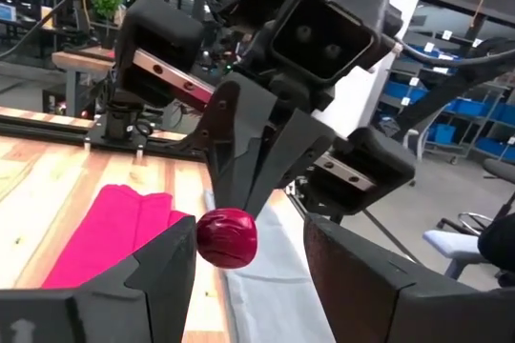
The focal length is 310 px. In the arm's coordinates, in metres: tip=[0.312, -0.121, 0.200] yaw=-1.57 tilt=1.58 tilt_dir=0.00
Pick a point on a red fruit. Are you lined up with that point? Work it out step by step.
Red fruit: pixel (225, 237)
Spot straight below the gripper: (248, 231)
Gap right in the image ≈ -0.008 m
Gap up in the image ≈ 0.000 m
Image right, in the arm's axes = (cos(yaw), sin(yaw)) = (cos(-1.57), sin(-1.57)) = (0.001, -1.000)
Image up, in the arm's axes = (-sin(yaw), cos(yaw)) = (1.000, 0.001)
Move = gap right * image right + gap up * image up = -0.008 * (0.001, -1.000) + 0.000 * (1.000, 0.001) = (0.000, 0.008) m
Goal = tip + move = (0.312, -0.121) + (0.000, 0.008) = (0.312, -0.113) m
Distance to move = sqrt(0.000^2 + 0.008^2) = 0.008 m
Lined up (within 0.02 m)? 0.008 < 0.02, so yes
